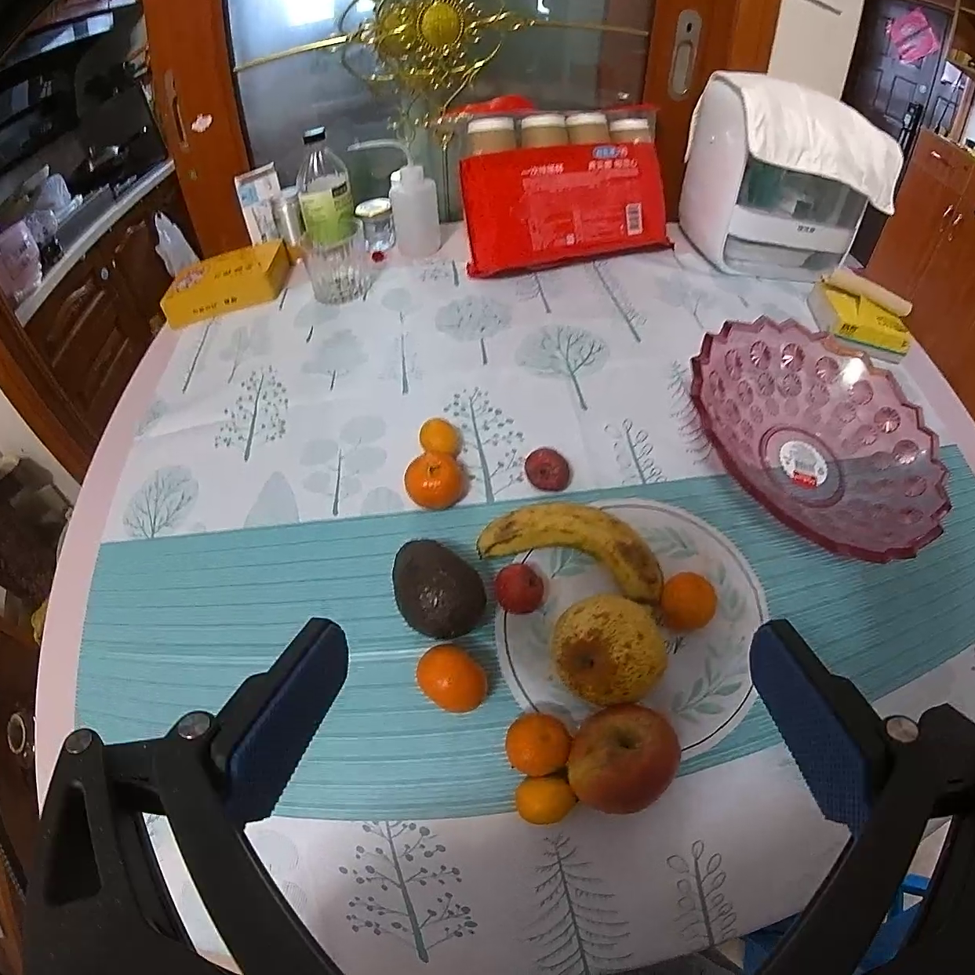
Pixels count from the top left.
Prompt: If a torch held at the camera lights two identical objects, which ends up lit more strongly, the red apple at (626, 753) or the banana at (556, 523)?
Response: the red apple

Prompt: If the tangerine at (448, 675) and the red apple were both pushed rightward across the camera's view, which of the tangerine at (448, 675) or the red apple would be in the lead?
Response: the red apple

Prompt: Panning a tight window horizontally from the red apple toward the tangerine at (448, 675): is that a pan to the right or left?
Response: left

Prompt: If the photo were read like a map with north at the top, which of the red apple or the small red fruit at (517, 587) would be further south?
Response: the red apple

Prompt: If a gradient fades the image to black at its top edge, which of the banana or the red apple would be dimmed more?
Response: the banana

